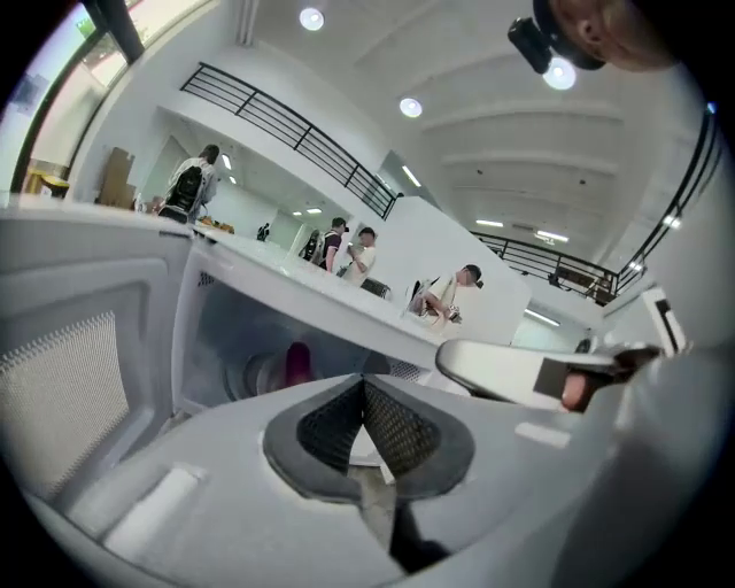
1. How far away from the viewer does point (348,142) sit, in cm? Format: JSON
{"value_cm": 337.2}
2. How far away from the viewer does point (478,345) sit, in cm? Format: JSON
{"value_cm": 9.7}
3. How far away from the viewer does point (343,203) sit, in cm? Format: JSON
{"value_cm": 395.5}
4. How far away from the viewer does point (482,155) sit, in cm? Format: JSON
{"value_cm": 360.0}
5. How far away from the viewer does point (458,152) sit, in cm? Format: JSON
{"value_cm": 393.2}
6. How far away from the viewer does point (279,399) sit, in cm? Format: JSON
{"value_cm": 7.1}
